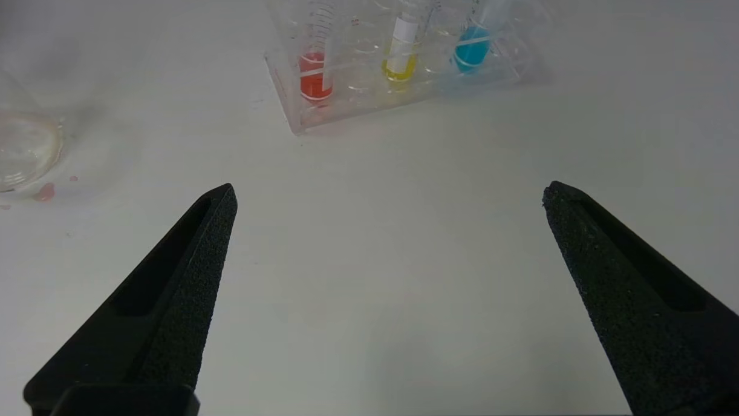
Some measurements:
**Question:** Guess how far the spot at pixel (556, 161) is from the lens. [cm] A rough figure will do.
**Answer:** 38cm

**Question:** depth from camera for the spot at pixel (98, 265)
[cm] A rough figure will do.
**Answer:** 27cm

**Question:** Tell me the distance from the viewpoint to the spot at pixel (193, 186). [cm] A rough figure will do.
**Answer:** 31cm

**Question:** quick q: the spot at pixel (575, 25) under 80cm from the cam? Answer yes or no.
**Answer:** yes

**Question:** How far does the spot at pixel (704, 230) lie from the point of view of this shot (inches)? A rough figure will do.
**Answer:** 15in

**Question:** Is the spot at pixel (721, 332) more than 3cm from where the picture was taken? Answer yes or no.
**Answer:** yes

